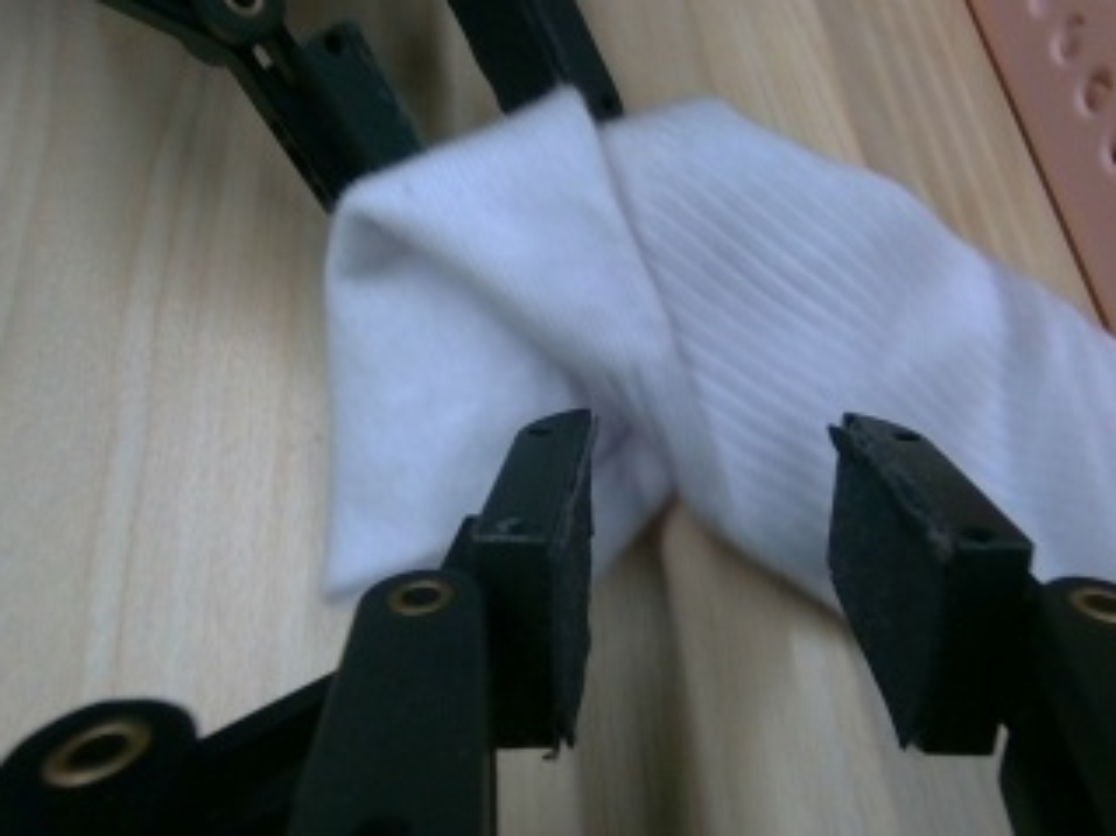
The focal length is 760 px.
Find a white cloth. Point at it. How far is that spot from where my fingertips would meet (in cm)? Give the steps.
Where the fingertips would meet: at (699, 460), depth ≈ 11.2 cm
White cloth: at (648, 267), depth ≈ 9.5 cm
Forward = object depth - fingertip depth = 9.5 - 11.2 = -1.7 cm
Right of the fingertips ≈ -0.8 cm
Down from the fingertips ≈ -2.5 cm
Distance = sqrt(forward^2 + right^2 + down^2) = sqrt((-1.7)^2 + (-0.8)^2 + (-2.5)^2) = 3.1 cm
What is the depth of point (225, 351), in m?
0.13
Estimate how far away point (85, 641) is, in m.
0.11
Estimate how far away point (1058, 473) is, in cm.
11.0
